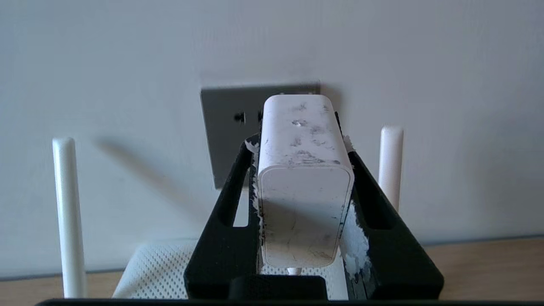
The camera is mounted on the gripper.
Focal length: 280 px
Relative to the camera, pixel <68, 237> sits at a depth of 20.5 cm.
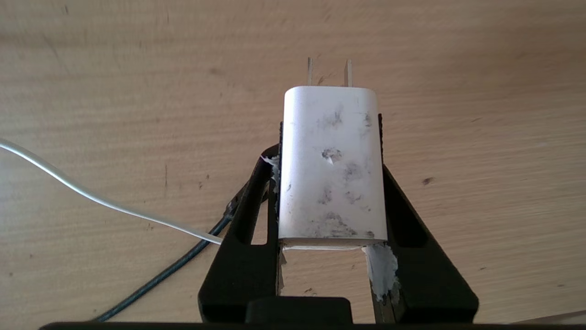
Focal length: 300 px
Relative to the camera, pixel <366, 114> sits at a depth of 9.8 cm.
